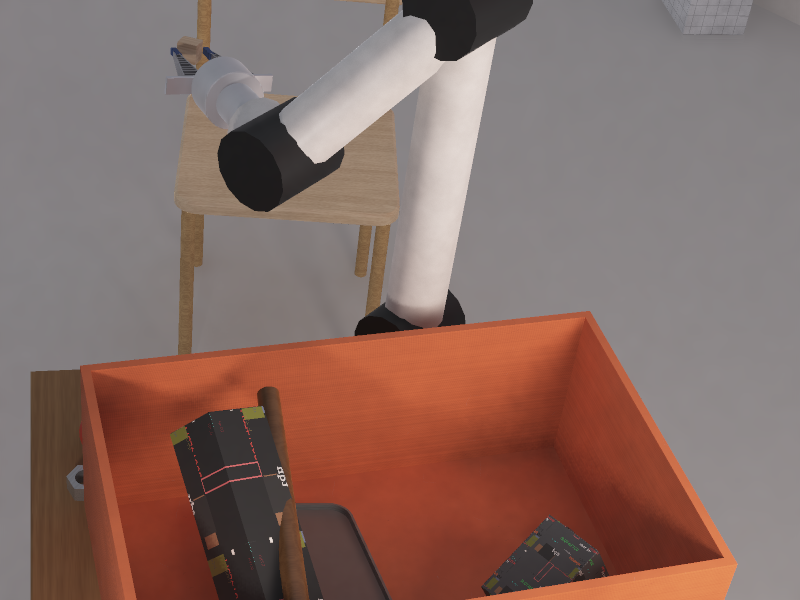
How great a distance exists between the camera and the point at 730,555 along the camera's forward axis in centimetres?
153.5

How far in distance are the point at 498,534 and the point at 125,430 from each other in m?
0.46

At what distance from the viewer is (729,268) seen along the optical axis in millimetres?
3727

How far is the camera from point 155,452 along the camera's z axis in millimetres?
1748

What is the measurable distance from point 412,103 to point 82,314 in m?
1.24

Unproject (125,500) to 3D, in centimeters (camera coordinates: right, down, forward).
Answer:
(-32.1, 23.5, 178.4)

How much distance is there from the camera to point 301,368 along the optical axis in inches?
68.06

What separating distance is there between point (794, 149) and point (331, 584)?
2.86 meters

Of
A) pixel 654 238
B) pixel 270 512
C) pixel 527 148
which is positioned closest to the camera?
pixel 270 512

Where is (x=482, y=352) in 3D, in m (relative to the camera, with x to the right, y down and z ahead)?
(0.097, 0.062, 1.796)

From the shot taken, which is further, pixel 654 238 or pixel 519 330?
pixel 654 238

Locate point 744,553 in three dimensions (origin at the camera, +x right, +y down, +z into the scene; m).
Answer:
(0.678, 0.499, 2.997)

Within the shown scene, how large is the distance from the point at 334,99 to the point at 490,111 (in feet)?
8.54

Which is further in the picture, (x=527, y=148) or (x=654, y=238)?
(x=527, y=148)

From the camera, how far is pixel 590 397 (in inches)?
71.46

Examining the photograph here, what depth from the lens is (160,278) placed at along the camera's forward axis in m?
3.46

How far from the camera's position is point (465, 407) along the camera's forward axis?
1.85 m

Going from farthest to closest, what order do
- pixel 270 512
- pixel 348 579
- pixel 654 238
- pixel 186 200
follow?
pixel 654 238, pixel 186 200, pixel 348 579, pixel 270 512

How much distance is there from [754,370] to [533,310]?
20.31 inches

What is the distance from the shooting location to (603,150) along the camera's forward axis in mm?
4079

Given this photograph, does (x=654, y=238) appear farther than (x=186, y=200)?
Yes

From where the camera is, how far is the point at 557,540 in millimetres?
1650

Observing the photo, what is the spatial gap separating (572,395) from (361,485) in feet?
0.92
